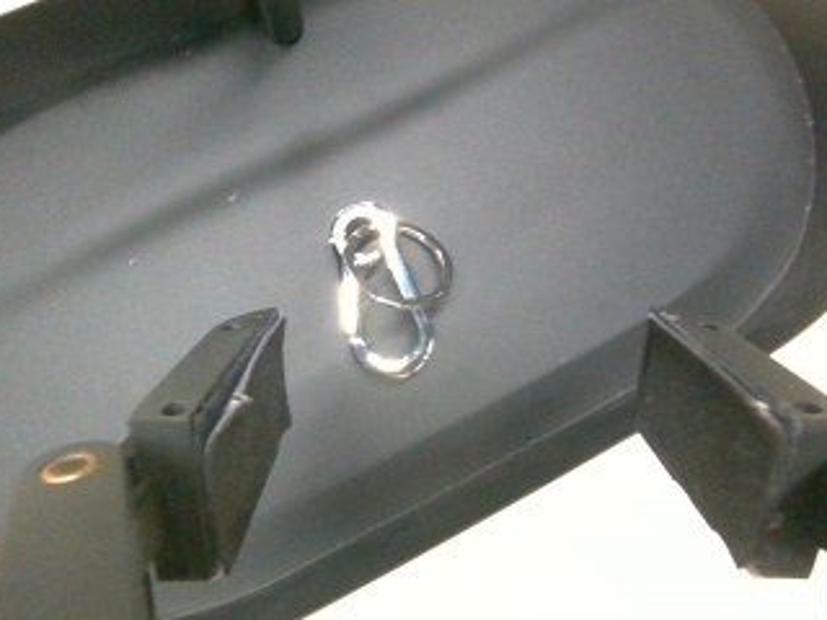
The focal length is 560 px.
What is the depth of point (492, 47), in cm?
17.3
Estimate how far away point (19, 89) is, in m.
0.152
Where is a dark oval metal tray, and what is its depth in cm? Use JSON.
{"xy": [639, 151], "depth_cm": 17.4}
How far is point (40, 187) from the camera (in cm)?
15.4
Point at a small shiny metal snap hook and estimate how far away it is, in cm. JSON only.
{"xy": [365, 226], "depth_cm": 16.2}
